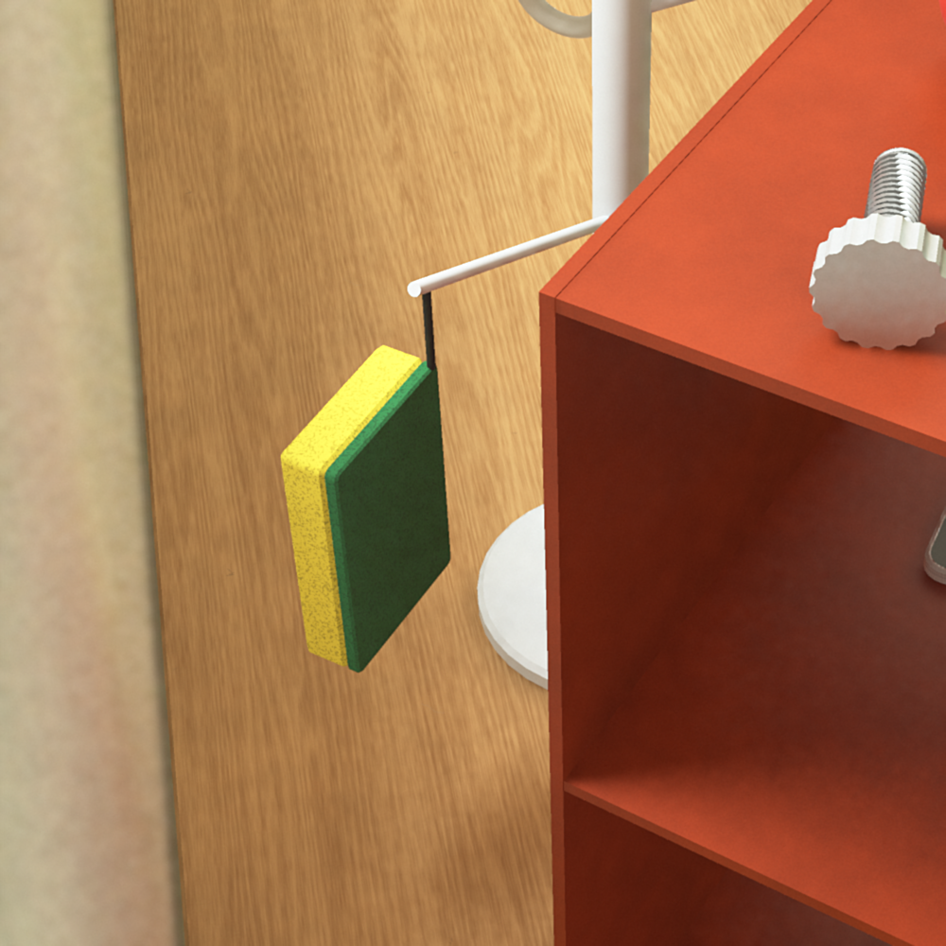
the bolt at pixel [884, 263] distance to camera = 0.602 metres.
dist the bolt at pixel [884, 263] to the sponge at pixel [368, 507] = 0.317 metres.
the point at [218, 796] or the point at [328, 387] nearer camera = The point at [218, 796].
